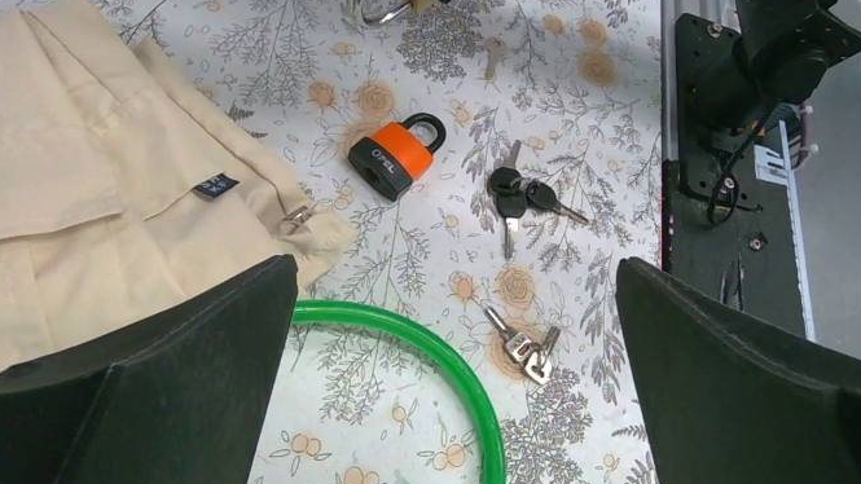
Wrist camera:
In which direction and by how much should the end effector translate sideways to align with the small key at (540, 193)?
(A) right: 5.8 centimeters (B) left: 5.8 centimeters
A
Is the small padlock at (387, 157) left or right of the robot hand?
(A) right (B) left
B
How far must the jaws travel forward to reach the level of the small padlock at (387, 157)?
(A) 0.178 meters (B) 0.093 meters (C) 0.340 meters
A
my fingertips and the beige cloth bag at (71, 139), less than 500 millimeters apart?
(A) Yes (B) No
A
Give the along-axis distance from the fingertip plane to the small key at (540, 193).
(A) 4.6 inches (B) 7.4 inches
B
